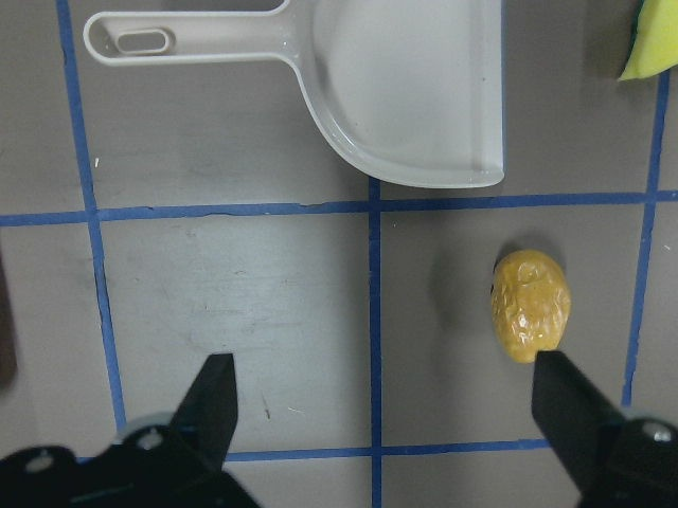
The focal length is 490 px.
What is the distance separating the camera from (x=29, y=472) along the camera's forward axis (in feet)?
0.295

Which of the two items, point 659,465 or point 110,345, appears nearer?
point 659,465

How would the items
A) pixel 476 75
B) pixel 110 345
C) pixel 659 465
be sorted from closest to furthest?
1. pixel 659 465
2. pixel 476 75
3. pixel 110 345

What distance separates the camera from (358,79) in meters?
0.403

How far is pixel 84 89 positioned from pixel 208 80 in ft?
0.338

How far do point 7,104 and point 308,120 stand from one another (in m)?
0.251

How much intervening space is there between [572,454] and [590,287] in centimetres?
35.9

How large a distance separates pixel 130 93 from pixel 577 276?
0.414m

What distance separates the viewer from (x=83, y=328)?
1.414ft

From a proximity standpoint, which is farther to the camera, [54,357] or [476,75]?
[54,357]

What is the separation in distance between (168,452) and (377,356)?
354mm

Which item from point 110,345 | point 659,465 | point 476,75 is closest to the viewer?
point 659,465

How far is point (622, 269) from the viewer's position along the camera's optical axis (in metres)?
0.432

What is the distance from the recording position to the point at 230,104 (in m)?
0.409

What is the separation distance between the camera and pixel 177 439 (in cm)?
9.7

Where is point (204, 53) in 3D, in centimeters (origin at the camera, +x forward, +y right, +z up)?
(40.4, -11.4, 16.5)

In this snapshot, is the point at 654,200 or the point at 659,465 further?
the point at 654,200

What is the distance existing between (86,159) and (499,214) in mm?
355

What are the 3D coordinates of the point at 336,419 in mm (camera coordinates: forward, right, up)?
(444, -7, -151)

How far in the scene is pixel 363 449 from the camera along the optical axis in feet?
1.478

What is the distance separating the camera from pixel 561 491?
0.457 m

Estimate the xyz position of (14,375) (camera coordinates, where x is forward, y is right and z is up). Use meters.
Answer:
(0.436, -0.294, -0.109)

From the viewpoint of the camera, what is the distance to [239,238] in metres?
0.423
